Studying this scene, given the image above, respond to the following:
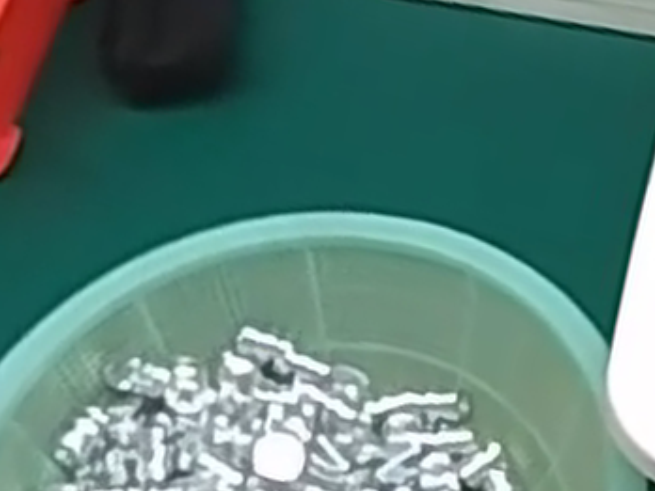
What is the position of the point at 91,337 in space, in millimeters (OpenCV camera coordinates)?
(-71, 29, 459)

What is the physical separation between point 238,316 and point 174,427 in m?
0.041

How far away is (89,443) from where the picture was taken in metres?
0.451

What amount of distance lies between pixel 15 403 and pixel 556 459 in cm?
16.0

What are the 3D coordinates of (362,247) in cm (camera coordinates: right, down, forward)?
(1.1, 0.1, 46.4)

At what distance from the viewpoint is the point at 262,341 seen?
470mm

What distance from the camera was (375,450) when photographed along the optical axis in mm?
457

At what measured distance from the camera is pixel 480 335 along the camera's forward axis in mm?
458

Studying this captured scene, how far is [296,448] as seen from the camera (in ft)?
1.478

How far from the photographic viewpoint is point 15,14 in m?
0.608

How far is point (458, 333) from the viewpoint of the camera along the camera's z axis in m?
0.462

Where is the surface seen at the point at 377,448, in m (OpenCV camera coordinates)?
(0.016, 0.064, 0.457)

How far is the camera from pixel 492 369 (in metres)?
0.458

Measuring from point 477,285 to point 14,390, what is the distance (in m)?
0.140

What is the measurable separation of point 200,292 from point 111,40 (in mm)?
183

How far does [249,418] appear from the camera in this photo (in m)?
0.464
